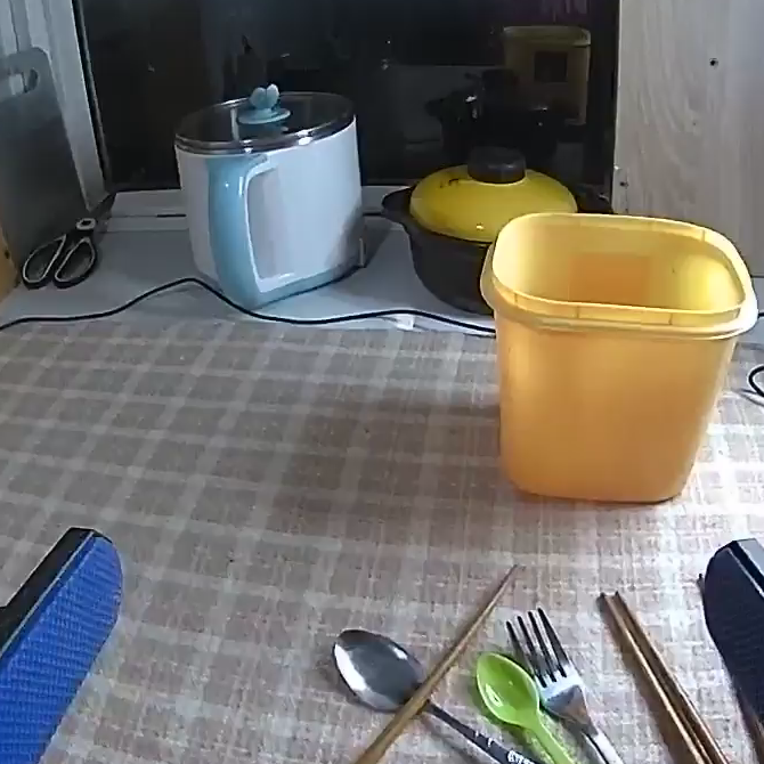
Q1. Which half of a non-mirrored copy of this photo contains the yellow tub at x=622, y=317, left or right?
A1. Right.

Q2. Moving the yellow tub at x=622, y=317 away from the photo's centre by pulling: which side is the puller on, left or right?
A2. Right.

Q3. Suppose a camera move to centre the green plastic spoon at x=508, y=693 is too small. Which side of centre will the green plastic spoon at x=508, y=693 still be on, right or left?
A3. Right.

